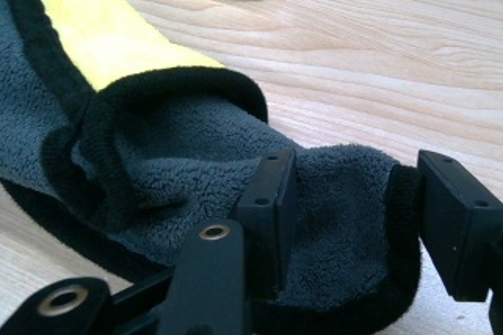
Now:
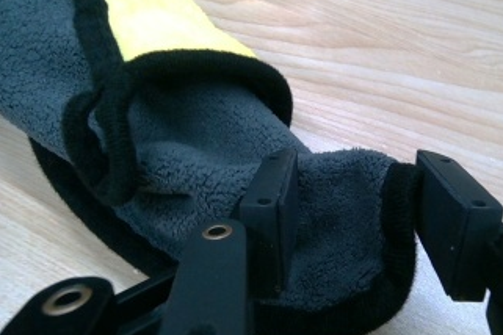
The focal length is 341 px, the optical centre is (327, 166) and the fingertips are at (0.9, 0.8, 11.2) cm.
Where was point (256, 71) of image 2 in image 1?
[229, 80]
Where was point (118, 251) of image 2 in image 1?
[94, 259]
